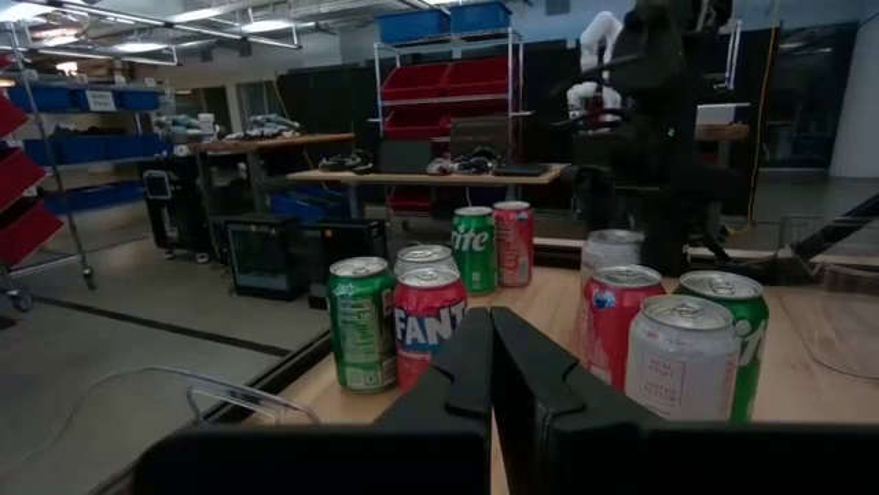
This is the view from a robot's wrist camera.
Query: In this gripper-camera view, which is farther from the fingertips: the red soda can at (431, 290) or the green can at (361, 282)?
Result: green can
Query: Along the horizontal axis of the image, is the green can at (361, 282) left or right of the silver-white can at (681, 362)?
Result: left
Query: Assuming the silver-white can at (681, 362) stays put, should the green can at (361, 282) be carried down or up in the picture to reach it?
Result: down
Query: The silver-white can at (681, 362) stays put while the green can at (361, 282) is moved to it. Is that move closer to the camera or farther from the camera?
Result: closer
